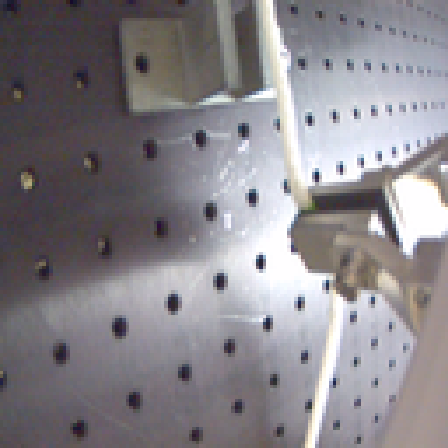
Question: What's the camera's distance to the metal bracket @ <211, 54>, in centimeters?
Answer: 13.2 centimetres

